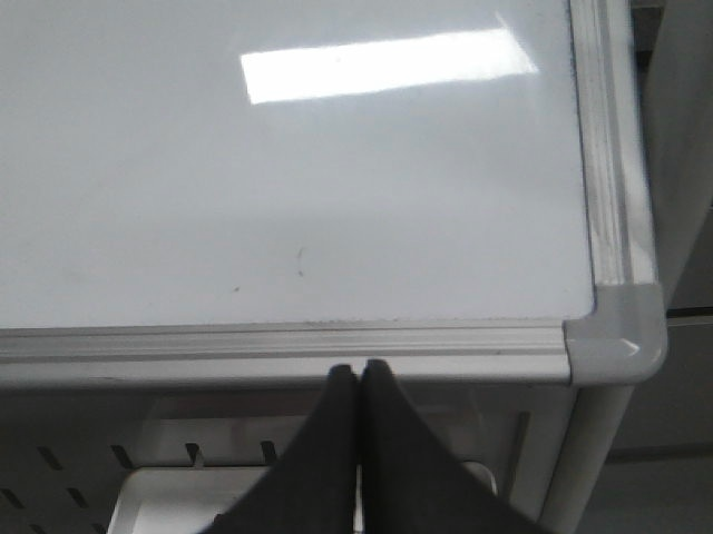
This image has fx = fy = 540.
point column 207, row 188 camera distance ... 194mm
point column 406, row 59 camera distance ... 200mm
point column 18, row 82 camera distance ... 201mm
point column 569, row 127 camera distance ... 192mm
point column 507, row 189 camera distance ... 190mm
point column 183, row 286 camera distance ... 188mm
